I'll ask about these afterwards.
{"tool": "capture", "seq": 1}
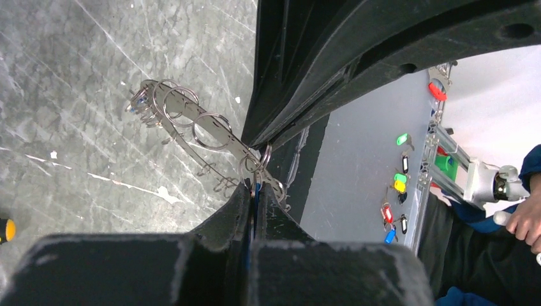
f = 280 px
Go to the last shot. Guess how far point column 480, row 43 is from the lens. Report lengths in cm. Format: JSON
{"value_cm": 8.5}
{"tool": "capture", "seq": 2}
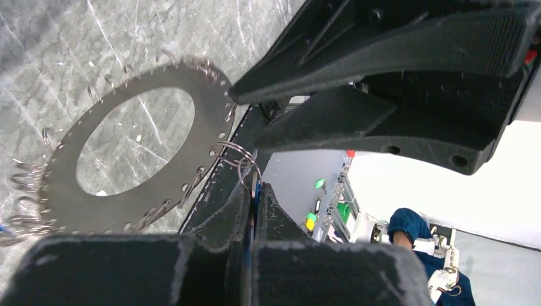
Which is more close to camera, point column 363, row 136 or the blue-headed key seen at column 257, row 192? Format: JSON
{"value": "blue-headed key seen at column 257, row 192"}
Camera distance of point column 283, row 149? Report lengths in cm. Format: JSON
{"value_cm": 16.5}
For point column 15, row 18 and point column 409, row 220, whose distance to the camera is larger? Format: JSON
{"value": "point column 409, row 220"}
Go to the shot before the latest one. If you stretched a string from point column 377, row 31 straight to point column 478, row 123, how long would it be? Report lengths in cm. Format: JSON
{"value_cm": 187.1}
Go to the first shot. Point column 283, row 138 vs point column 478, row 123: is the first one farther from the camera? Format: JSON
{"value": false}
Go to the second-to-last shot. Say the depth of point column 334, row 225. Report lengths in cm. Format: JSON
{"value_cm": 56.0}
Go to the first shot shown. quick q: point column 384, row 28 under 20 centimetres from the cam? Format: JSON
{"value": true}
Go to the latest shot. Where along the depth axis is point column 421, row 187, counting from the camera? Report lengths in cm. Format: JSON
{"value_cm": 181.8}
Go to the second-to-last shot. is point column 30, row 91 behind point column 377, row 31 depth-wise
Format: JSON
{"value": true}
